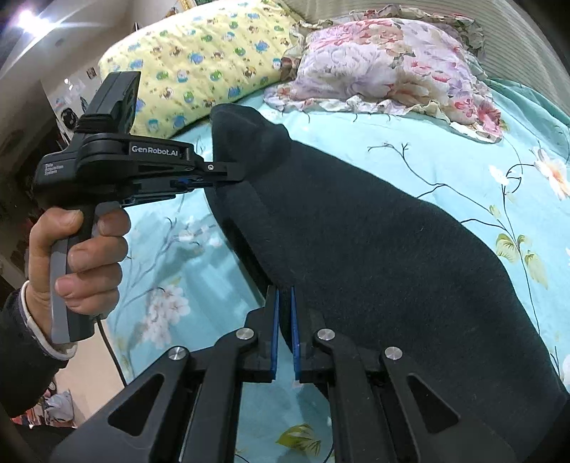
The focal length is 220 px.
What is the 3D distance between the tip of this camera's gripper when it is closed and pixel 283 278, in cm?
1.3

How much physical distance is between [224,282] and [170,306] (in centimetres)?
6.3

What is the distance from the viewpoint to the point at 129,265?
0.241 metres

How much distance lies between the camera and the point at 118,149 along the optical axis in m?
0.090

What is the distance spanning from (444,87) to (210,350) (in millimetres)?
422

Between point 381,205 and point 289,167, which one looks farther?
point 289,167

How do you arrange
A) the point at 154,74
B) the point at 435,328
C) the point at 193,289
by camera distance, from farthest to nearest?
the point at 154,74 → the point at 193,289 → the point at 435,328

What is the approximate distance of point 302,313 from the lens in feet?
0.287

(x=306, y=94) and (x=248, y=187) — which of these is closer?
(x=248, y=187)

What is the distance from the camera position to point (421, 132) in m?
0.239

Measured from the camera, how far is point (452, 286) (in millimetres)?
105

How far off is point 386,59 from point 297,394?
45.7cm

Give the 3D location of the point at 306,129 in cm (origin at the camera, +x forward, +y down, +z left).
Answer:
(31.9, -16.7, -3.7)

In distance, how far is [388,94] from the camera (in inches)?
11.20

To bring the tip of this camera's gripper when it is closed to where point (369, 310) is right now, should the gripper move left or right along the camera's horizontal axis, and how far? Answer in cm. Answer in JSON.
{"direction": "right", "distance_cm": 5.1}

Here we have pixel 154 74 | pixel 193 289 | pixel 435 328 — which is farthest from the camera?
pixel 154 74

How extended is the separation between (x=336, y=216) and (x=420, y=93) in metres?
0.294

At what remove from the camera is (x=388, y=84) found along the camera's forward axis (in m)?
0.271

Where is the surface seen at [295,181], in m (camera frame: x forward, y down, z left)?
(0.205, -0.051, -0.011)

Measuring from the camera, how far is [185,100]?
0.358 metres

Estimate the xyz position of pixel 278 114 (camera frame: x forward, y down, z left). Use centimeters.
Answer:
(37.3, -23.0, 0.9)

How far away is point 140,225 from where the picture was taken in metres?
0.290

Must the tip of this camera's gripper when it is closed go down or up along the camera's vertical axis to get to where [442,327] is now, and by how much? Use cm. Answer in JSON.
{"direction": "down", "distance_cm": 1.9}

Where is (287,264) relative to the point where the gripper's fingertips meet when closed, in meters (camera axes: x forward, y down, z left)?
(0.019, -0.016, -0.001)

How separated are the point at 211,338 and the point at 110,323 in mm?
159

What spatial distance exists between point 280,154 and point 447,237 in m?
0.185

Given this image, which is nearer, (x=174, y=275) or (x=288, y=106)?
(x=174, y=275)
